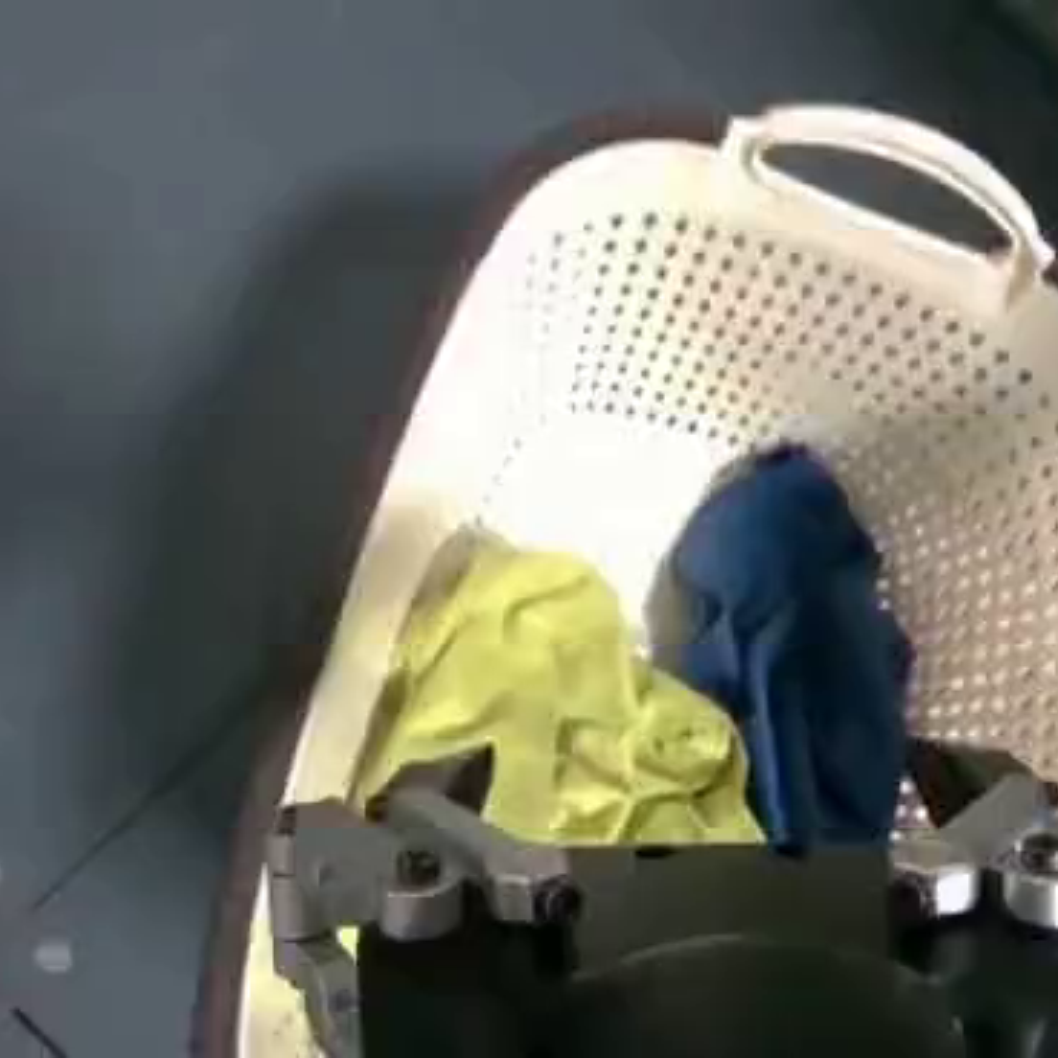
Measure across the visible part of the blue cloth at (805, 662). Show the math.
Physical span ≈ 19.0 cm
Edge pixels: (701, 498), (896, 807)
Span in pixels = √((896 − 701)² + (807 − 498)²) = 365 px
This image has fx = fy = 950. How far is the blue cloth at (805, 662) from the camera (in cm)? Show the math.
Depth = focal length × physical span / span in pixels = 950 × 19.0 / 365 = 49.5 cm
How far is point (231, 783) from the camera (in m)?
0.45
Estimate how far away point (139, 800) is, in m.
0.44
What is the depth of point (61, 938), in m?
0.41
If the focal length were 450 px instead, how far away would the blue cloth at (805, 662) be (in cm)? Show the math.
Depth = focal length × physical span / span in pixels = 450 × 19.0 / 365 = 23.4 cm
